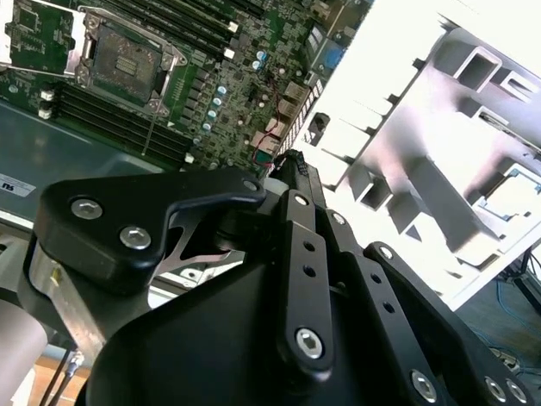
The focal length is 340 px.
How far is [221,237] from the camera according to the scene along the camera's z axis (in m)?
0.113

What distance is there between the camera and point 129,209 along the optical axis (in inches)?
3.28

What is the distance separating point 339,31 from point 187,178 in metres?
0.154

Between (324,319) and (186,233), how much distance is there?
4.8 centimetres

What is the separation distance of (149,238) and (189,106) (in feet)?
0.930

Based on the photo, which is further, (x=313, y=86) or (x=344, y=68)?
(x=313, y=86)

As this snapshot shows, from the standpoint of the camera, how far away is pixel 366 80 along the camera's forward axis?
343mm

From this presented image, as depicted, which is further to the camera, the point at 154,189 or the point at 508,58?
the point at 508,58

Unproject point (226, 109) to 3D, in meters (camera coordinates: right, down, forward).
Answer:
(-0.045, -0.094, 0.344)

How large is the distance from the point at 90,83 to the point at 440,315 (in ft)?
1.176

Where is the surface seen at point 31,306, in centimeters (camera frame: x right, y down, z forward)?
(-6.2, 2.7, 8.7)

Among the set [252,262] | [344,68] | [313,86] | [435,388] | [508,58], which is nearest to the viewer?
[435,388]

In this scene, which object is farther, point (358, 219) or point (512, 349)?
point (512, 349)

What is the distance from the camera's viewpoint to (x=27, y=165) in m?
0.295

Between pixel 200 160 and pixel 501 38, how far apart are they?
0.318 metres

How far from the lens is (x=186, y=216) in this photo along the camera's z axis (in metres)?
0.097

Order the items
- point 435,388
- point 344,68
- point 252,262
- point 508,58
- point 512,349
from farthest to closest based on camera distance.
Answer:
1. point 512,349
2. point 508,58
3. point 344,68
4. point 252,262
5. point 435,388

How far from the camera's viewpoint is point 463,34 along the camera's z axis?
30.8cm

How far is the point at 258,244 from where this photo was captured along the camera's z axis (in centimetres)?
11.5

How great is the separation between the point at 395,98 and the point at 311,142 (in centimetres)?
19.9

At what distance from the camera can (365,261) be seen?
0.104 meters

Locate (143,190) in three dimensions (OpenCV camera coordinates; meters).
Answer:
(-0.034, -0.003, 0.091)

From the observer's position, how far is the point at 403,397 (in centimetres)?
6.4
